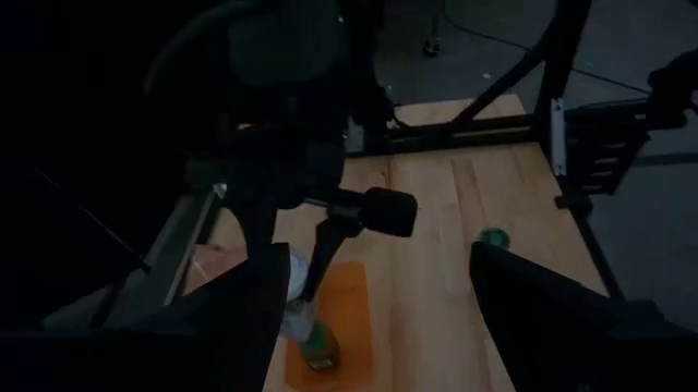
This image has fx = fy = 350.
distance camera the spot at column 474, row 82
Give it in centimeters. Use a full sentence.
The camera sees the spot at column 474, row 82 at a depth of 232.7 cm.
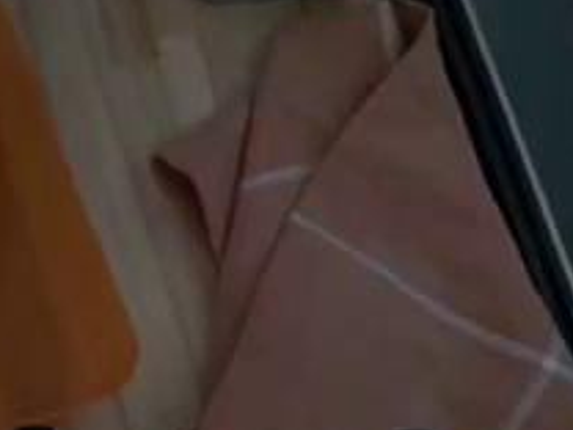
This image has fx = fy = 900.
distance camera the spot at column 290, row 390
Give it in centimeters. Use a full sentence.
The camera sees the spot at column 290, row 390 at a depth of 39.9 cm.
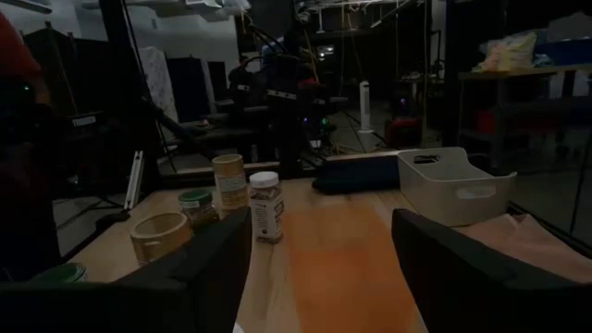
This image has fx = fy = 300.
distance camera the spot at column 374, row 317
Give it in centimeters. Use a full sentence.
The camera sees the spot at column 374, row 317 at a depth of 31.4 cm.
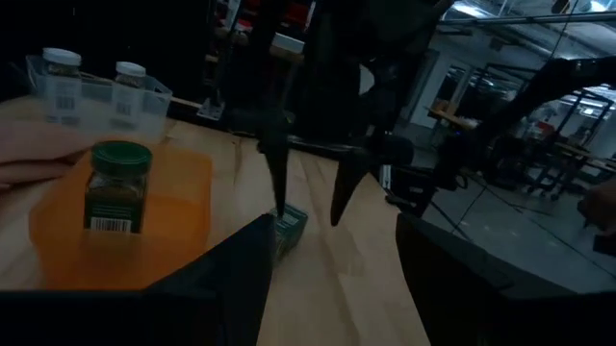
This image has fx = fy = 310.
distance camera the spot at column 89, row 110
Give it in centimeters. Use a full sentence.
The camera sees the spot at column 89, row 110 at a depth of 52.5 cm.
